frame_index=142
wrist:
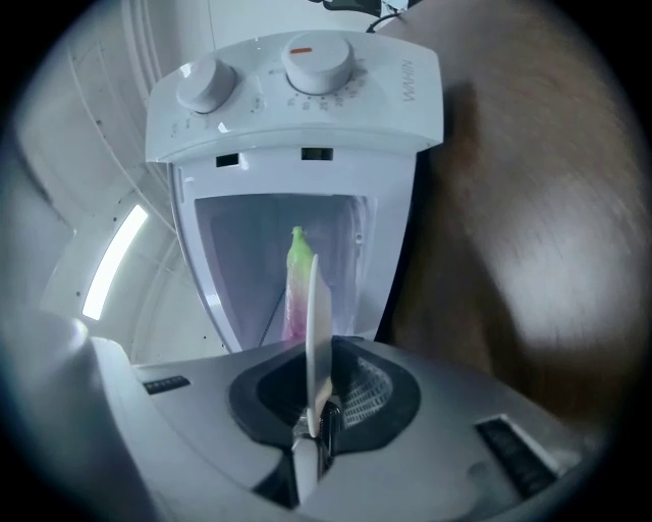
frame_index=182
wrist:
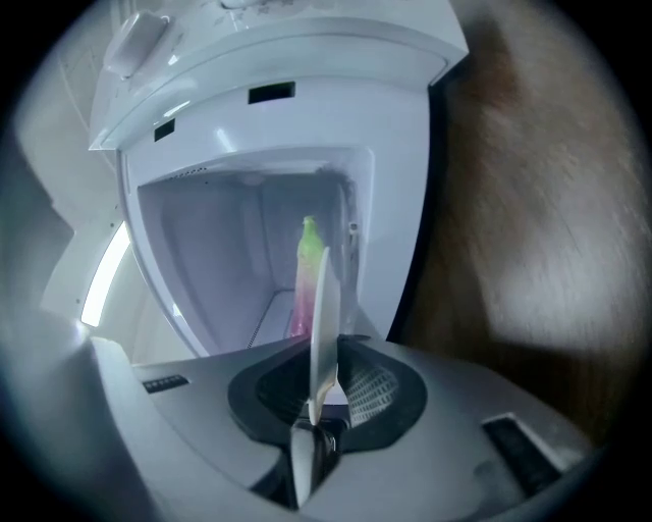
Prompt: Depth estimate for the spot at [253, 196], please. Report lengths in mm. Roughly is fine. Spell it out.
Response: two hundred seventy-six millimetres

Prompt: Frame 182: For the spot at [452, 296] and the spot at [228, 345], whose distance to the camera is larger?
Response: the spot at [228, 345]

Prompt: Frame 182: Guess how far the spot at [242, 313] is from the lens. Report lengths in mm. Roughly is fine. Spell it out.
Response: two hundred forty-nine millimetres

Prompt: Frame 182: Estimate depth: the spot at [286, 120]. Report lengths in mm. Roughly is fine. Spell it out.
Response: fifty-eight millimetres

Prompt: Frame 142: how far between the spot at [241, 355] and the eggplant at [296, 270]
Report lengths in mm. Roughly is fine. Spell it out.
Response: eighty-one millimetres

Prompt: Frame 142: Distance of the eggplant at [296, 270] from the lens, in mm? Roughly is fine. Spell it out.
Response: one hundred thirty-four millimetres

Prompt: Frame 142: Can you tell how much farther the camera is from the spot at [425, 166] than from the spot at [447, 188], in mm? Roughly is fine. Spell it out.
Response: twenty-three millimetres

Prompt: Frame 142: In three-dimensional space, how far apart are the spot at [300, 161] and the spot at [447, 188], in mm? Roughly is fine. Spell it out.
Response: one hundred fifteen millimetres

